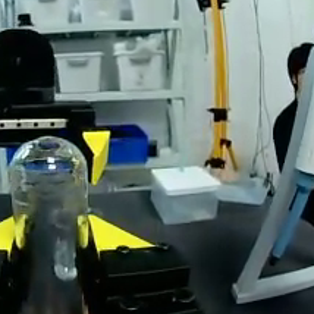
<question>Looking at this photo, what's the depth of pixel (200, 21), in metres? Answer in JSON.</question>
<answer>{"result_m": 2.267}</answer>
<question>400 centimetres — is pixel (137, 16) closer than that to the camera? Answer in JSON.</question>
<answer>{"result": true}</answer>
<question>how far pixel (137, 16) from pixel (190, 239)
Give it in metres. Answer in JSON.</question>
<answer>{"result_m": 1.592}</answer>
